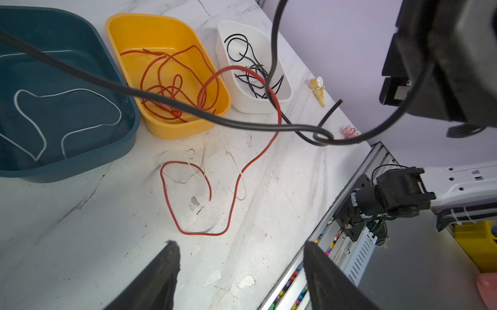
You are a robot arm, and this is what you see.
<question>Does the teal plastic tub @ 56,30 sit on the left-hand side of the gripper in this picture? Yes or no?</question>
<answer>Yes</answer>
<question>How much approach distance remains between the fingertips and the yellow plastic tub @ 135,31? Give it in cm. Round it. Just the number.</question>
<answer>36</answer>
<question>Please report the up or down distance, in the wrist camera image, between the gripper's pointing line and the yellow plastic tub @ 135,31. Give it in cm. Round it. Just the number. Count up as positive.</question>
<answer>13</answer>
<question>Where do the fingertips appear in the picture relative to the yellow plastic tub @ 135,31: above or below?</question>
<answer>Below</answer>
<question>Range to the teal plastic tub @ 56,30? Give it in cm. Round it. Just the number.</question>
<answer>28</answer>
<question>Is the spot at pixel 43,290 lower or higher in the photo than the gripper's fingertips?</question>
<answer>Lower</answer>
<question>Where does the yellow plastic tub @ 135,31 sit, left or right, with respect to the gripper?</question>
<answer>left</answer>
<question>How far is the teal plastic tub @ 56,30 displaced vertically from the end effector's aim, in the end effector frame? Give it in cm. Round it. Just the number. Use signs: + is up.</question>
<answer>13</answer>
